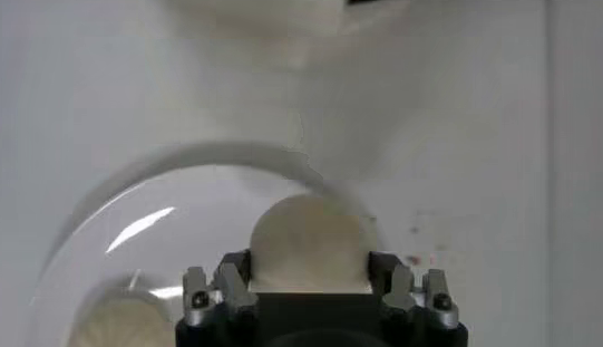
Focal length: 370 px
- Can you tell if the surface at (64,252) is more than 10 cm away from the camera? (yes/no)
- Yes
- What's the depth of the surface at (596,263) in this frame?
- It's about 31.3 cm away.
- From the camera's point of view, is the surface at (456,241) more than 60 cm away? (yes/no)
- No
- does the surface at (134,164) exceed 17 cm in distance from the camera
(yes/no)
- Yes
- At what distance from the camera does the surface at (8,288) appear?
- 33.4 cm, roughly.
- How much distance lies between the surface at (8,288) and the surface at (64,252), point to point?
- I get 6.8 cm.
